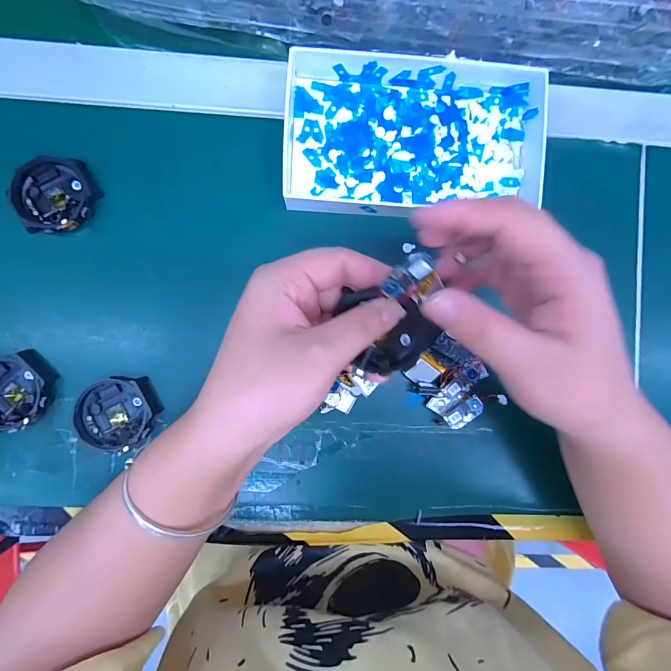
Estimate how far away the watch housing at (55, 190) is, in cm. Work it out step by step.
Edges: (8, 194), (102, 194)
Real size ≈ 6.4 cm
Size in the image = 102 - 8 = 94 px
Focal length ≈ 360 px
Distance = focal length × real size / size in the image = 360 × 6.4 / 94 = 24.5 cm
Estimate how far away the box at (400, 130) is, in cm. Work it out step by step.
Edges: (283, 129), (546, 144)
Real size ≈ 18.4 cm
Size in the image = √((546 - 283)² + (144 - 129)²) = 263 px
Distance = focal length × real size / size in the image = 360 × 18.4 / 263 = 25.2 cm
